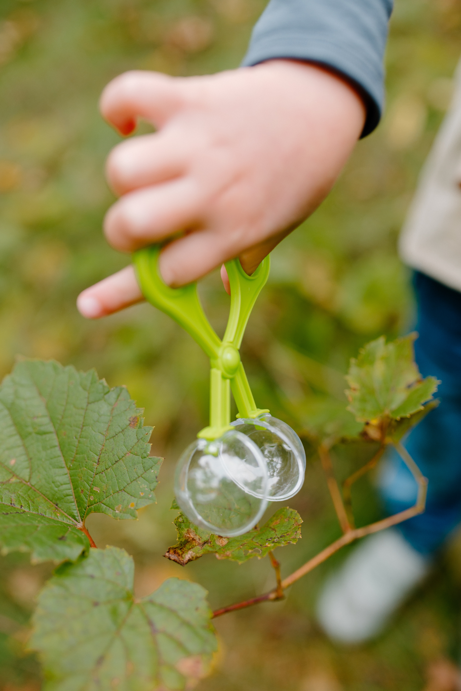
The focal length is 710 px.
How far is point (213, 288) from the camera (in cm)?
63.8
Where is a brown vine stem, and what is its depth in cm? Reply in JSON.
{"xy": [347, 537], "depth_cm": 26.2}
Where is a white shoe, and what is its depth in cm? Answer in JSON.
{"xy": [369, 587], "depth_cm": 54.2}
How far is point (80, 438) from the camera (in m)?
0.255
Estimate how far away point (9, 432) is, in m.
0.256
